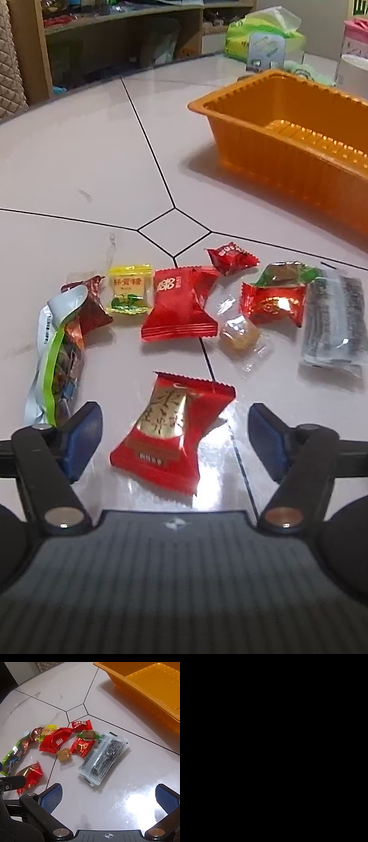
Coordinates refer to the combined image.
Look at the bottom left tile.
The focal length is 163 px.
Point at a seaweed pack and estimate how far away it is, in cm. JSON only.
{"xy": [103, 757], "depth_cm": 24.1}
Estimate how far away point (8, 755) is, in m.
0.281
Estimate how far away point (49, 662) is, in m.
1.036
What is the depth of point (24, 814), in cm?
7.7
